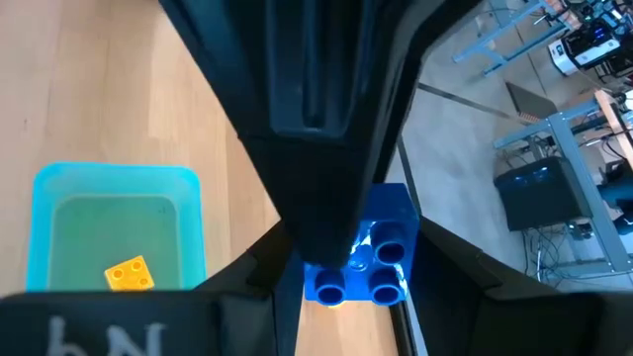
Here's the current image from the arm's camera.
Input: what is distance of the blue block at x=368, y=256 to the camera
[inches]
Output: about 3.6 inches
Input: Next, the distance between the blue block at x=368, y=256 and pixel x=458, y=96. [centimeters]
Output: about 299.2 centimeters
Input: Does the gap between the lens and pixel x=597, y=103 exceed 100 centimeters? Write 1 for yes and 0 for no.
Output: 1
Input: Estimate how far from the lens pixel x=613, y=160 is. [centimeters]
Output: about 256.4 centimeters
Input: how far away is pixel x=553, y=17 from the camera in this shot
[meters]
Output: about 3.248 meters
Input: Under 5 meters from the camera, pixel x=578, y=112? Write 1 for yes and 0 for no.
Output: 1
